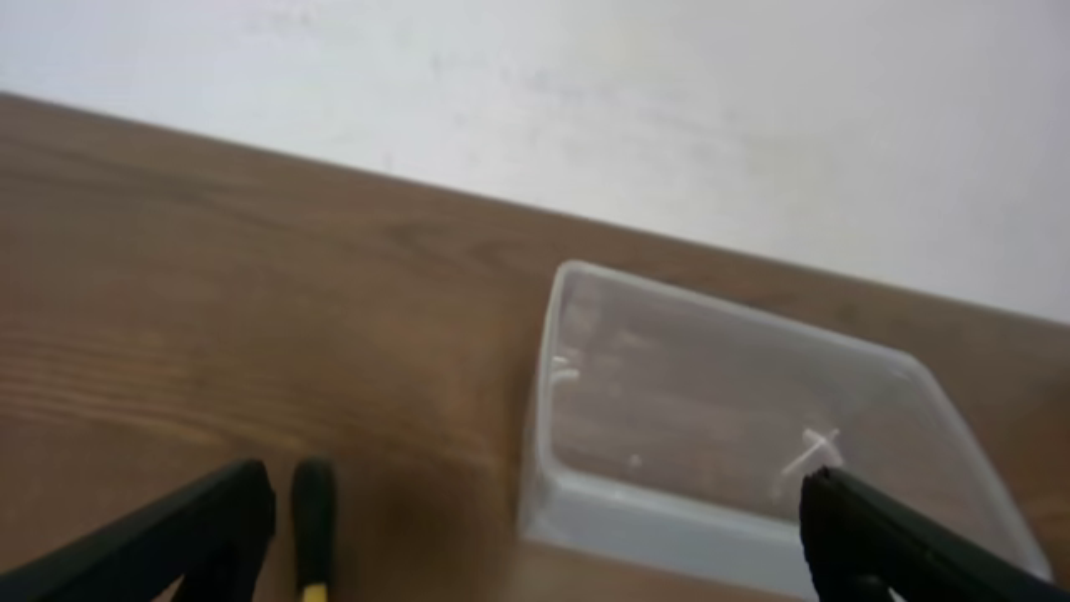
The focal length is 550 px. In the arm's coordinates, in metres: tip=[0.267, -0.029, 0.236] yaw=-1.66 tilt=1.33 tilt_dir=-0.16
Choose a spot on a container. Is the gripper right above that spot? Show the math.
Container: at (704, 395)
Where the gripper would land: below the image
Error right in the image: about 0.220 m
Error up in the image: about 0.263 m
Image right, in the arm's axes = (cos(yaw), sin(yaw)) = (cos(-1.66), sin(-1.66)) = (-0.089, -0.996)
Image up, in the arm's axes = (-sin(yaw), cos(yaw)) = (0.996, -0.089)
Move = error right * image right + error up * image up = 0.220 * (-0.089, -0.996) + 0.263 * (0.996, -0.089) = (0.242, -0.243) m
New position = tip + move = (0.267, -0.029) + (0.242, -0.243) = (0.509, -0.272) m
Distance to move = sqrt(0.242^2 + (-0.243)^2) = 0.343 m
Lined up (within 0.02 m)? 0.343 >= 0.02, so no
